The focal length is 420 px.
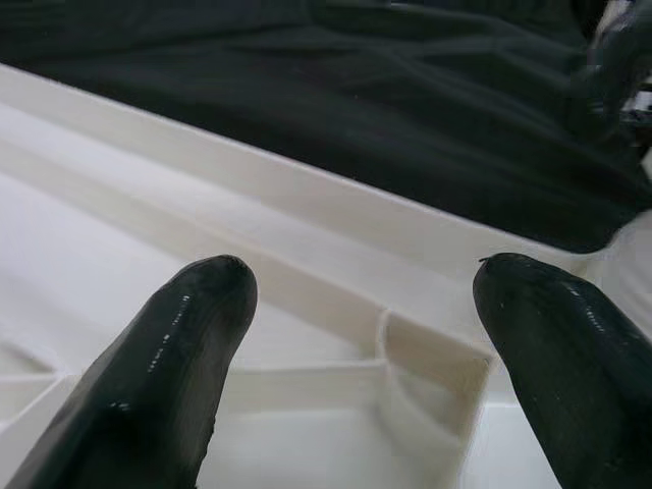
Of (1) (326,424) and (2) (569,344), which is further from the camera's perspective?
(1) (326,424)

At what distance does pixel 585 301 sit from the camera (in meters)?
0.070

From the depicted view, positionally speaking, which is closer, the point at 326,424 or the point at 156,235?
the point at 326,424

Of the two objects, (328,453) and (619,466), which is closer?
(619,466)

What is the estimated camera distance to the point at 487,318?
0.095m

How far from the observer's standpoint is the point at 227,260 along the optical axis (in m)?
0.091

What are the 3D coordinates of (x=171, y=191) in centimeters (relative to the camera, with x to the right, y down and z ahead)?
(-8.7, -2.9, 22.7)

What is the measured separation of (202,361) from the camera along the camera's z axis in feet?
0.219

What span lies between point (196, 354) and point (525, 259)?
0.227 feet

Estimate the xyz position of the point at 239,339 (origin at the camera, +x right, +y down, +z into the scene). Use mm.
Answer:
(-19, 21, 88)

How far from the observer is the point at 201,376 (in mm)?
66

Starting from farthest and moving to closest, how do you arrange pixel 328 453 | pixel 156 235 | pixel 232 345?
pixel 156 235 → pixel 328 453 → pixel 232 345

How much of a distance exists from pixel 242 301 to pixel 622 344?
0.067 metres

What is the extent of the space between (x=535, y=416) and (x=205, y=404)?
59 mm

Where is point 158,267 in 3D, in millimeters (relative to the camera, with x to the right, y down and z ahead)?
(-83, 12, 199)

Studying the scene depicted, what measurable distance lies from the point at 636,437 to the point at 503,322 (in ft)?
0.109

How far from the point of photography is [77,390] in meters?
0.059

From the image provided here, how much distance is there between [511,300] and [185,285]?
64mm

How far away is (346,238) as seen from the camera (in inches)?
7.67

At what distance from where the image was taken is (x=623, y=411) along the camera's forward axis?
56 mm

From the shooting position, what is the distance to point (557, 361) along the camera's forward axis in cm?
6.9

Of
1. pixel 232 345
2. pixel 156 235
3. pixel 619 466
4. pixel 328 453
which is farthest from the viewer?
pixel 156 235
